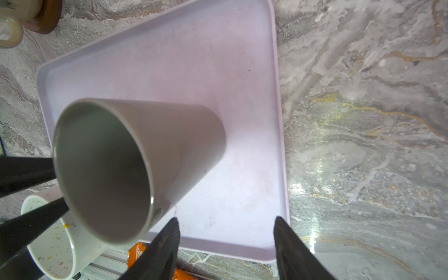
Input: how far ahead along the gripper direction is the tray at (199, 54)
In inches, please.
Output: 5.3in
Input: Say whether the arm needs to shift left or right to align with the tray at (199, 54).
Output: left
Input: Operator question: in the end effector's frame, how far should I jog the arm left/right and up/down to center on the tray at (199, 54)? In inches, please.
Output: left 1.1in, up 3.4in
